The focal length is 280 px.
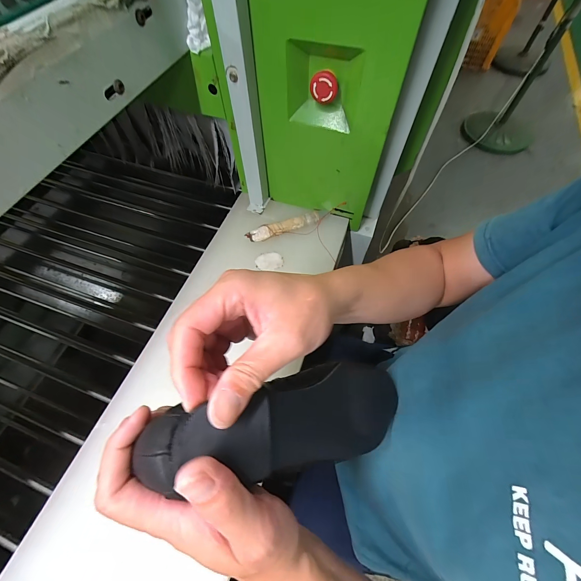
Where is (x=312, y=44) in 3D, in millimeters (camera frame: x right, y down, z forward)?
(26, -298, 334)

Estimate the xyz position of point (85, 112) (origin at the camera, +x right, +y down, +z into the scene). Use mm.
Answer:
(-208, -181, 279)

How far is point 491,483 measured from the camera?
7.91 inches

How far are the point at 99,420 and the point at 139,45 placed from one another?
475mm

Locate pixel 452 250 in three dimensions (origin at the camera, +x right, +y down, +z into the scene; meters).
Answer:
(0.203, -0.051, 0.347)

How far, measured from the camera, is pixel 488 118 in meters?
1.914

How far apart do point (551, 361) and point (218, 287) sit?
0.771 feet

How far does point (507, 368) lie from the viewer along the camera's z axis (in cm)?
21.6

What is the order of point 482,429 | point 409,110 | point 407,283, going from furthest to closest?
point 409,110 > point 407,283 > point 482,429

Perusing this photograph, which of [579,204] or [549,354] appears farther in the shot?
[579,204]

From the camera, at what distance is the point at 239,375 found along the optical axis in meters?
0.174

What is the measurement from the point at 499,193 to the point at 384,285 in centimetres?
192.4

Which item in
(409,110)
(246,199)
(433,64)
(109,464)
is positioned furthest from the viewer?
(246,199)

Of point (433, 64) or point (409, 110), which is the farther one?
point (409, 110)

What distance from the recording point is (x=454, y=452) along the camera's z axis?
9.13 inches

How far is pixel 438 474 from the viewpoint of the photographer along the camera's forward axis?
238mm

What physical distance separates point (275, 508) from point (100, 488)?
0.349ft

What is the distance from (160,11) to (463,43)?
15.43 inches

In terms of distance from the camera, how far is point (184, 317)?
179 mm

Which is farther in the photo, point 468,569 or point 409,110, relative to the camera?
point 409,110

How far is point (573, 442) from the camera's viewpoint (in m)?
0.167

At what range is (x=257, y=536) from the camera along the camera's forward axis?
15.5cm

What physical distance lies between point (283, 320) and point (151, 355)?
33.2 cm
